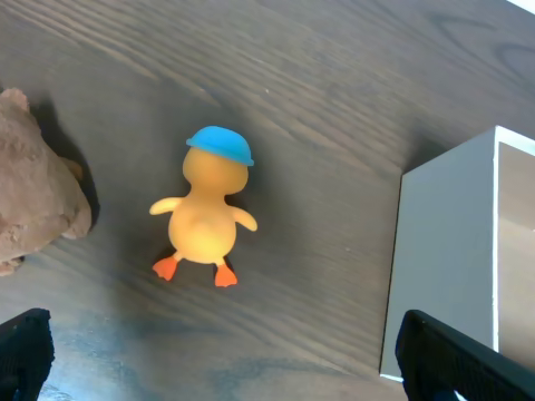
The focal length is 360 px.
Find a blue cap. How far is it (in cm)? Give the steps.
Position in the image: (215, 139)
Edge pixels: (196, 133), (250, 151)
Span in pixels = √((250 − 196)² + (151 − 133)²) = 57 px
Real span ≈ 4.2 cm
Depth = focal length × real span ÷ span in pixels = 360 × 4.2 ÷ 57 = 26.5 cm
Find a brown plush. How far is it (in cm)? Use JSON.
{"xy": [6, 202], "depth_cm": 19.6}
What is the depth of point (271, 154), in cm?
32.8
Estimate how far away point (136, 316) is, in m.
0.261
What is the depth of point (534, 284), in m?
0.348
